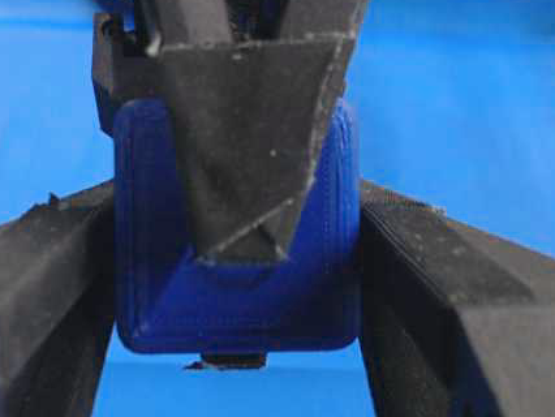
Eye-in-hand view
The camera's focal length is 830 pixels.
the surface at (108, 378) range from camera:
0.425 meters.
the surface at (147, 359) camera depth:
0.435 meters.
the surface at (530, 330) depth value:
0.089 meters.
